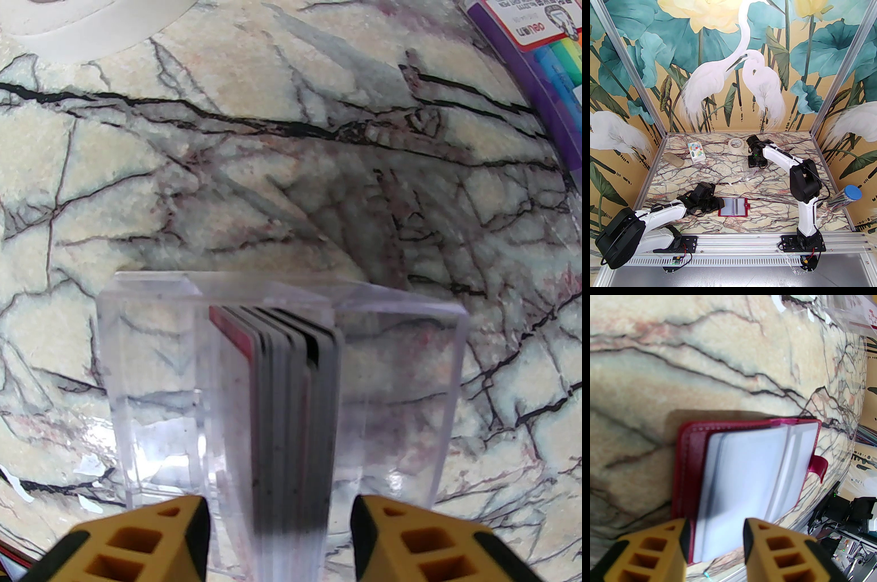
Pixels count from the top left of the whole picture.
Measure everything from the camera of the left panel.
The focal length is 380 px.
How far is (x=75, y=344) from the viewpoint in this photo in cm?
15.0

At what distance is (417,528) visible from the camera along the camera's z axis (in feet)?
0.220

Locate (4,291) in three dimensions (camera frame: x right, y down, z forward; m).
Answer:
(-0.141, 0.000, 0.147)

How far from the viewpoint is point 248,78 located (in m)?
0.138

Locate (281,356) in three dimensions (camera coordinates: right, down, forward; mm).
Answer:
(-2, 14, 79)

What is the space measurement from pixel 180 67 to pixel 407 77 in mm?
97

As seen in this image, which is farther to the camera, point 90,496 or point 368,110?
point 90,496

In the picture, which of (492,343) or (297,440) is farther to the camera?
(492,343)

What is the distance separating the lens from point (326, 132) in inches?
5.55

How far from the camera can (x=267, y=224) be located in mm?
145

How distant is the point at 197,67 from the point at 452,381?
0.174 meters

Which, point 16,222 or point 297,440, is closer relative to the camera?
point 297,440

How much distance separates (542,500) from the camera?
164 millimetres

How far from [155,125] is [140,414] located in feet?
0.410

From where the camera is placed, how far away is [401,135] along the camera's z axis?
0.463 feet

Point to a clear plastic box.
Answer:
[149, 387]

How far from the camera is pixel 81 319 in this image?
14.9cm
